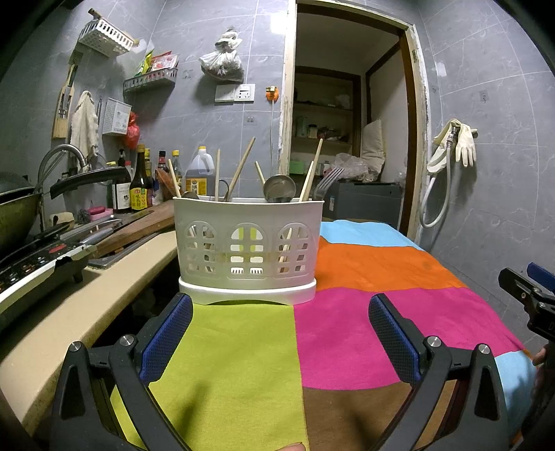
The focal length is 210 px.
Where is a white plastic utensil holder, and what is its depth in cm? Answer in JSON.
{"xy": [243, 249], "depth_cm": 23.3}
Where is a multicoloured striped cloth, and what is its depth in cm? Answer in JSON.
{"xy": [257, 376], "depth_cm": 14.5}
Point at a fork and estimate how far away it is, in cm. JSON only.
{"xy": [334, 174], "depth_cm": 136.5}
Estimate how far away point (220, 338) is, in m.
0.187
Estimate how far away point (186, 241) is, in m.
0.233
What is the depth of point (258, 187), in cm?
88.3
